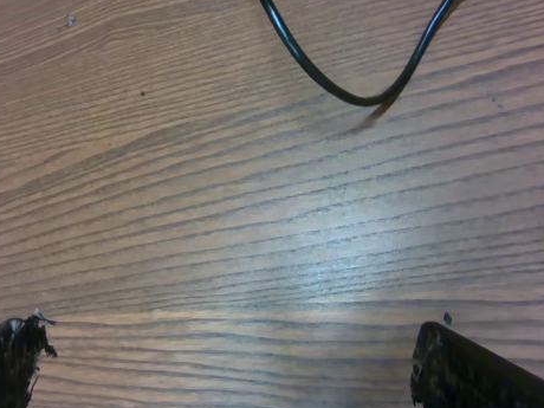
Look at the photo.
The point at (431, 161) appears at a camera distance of 8 in.
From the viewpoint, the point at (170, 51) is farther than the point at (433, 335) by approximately 7 in.
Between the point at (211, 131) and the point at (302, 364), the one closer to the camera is the point at (302, 364).
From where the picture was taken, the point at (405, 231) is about 8 in away.
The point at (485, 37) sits 9 in from the camera.
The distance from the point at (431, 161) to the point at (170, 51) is 7 in.
